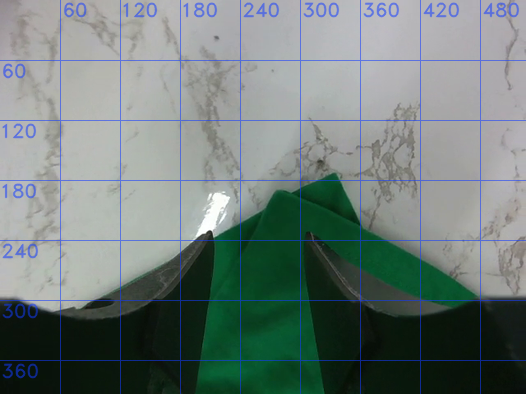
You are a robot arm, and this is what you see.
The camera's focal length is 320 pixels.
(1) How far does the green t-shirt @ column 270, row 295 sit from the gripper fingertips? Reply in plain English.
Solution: Something like 37 millimeters.
